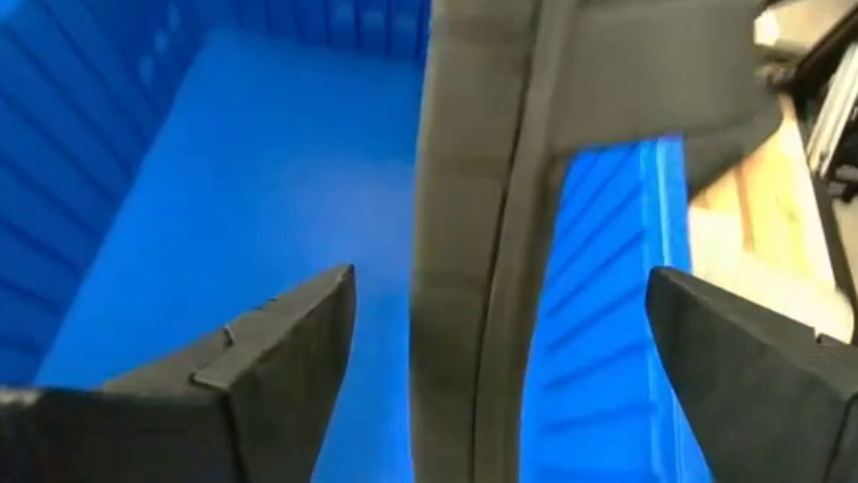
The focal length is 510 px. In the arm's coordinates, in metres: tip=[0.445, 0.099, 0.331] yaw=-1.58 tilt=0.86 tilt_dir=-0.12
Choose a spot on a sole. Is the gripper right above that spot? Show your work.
Sole: at (480, 231)
Where the gripper would land: (514, 292)
Error right in the image ≈ -0.010 m
Error up in the image ≈ 0.005 m
Image right, in the arm's axes = (cos(yaw), sin(yaw)) = (cos(-1.58), sin(-1.58)) = (-0.009, -1.000)
Image up, in the arm's axes = (-sin(yaw), cos(yaw)) = (1.000, -0.009)
Move = error right × image right + error up × image up = -0.010 × (-0.009, -1.000) + 0.005 × (1.000, -0.009) = (0.005, 0.010) m
New position = tip + move = (0.445, 0.099) + (0.005, 0.010) = (0.450, 0.109) m
Distance to move = √(0.005² + 0.010²) = 0.011 m
Lined up (within 0.02 m)? 0.011 < 0.02, so yes
